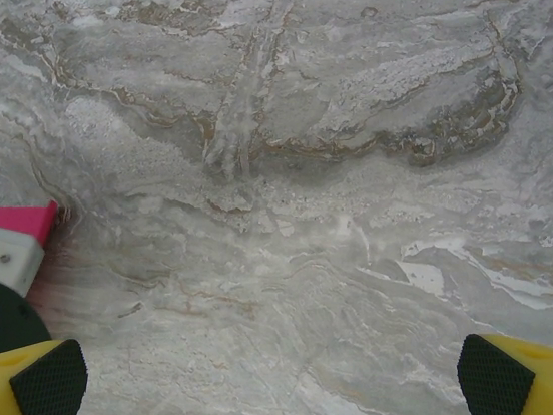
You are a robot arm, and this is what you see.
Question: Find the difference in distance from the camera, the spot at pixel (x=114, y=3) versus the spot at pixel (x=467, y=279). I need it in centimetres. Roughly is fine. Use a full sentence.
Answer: Taking the spot at pixel (x=467, y=279) as the reference, the spot at pixel (x=114, y=3) is farther away by 13cm.

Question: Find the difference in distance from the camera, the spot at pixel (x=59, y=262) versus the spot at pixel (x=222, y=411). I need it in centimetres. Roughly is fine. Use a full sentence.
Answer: Taking the spot at pixel (x=222, y=411) as the reference, the spot at pixel (x=59, y=262) is farther away by 6cm.

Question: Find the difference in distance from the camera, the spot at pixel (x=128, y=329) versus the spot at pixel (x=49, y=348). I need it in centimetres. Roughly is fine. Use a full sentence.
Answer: Taking the spot at pixel (x=49, y=348) as the reference, the spot at pixel (x=128, y=329) is farther away by 24cm.

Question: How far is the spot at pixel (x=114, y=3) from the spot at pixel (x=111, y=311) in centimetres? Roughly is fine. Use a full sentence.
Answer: The estimated distance from the spot at pixel (x=111, y=311) to the spot at pixel (x=114, y=3) is 32cm.

